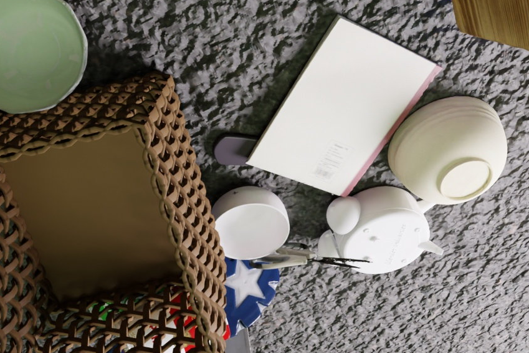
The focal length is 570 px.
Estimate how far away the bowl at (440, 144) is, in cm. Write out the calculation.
Edge pixels: (388, 148), (507, 148)
True size across the view ≈ 15.0 cm
Apparent size = 507 - 388 = 119 px
Depth = focal length · true size / apparent size = 570 · 15.0 / 119 = 71.8 cm
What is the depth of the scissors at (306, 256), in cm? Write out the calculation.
Edge pixels: (250, 263), (368, 260)
True size across the view ≈ 15.4 cm
Apparent size = √((368 - 250)² + (263 - 260)²) = 118 px
Depth = focal length · true size / apparent size = 570 · 15.4 / 118 = 74.4 cm
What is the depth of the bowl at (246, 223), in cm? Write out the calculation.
Edge pixels: (214, 221), (289, 221)
True size across the view ≈ 9.7 cm
Apparent size = 289 - 214 = 75 px
Depth = focal length · true size / apparent size = 570 · 9.7 / 75 = 73.7 cm
